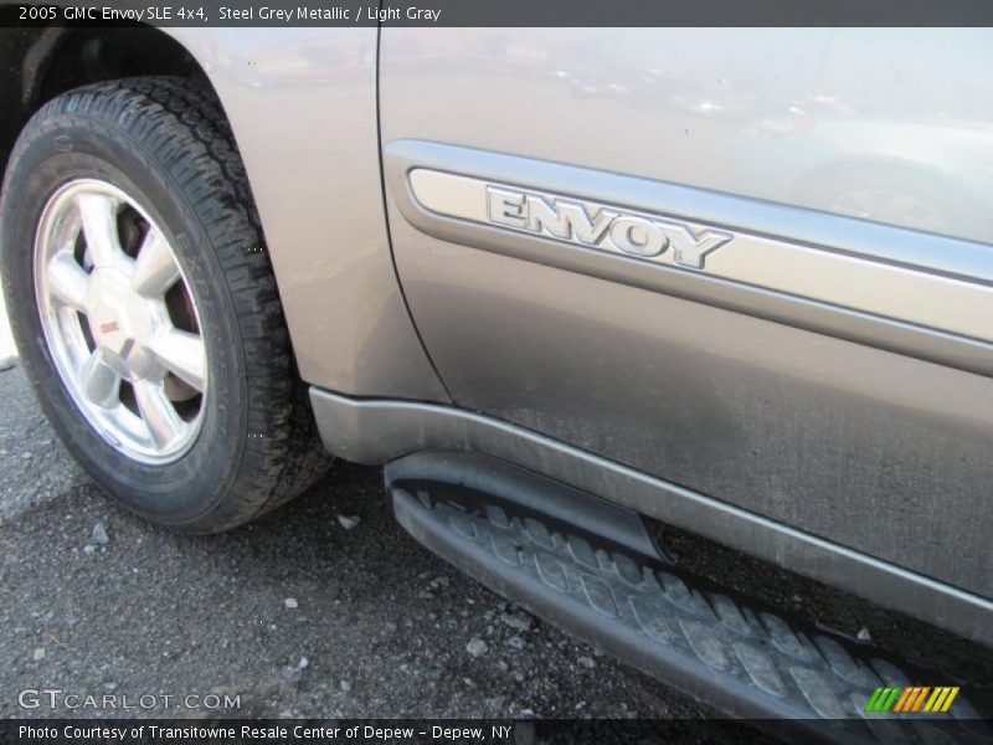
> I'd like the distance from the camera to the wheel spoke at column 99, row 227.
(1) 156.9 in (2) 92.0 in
2
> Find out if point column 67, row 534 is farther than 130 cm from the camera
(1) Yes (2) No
1
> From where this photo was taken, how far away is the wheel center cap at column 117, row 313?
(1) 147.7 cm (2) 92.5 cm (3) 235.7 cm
3
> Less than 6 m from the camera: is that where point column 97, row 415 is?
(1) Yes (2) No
1
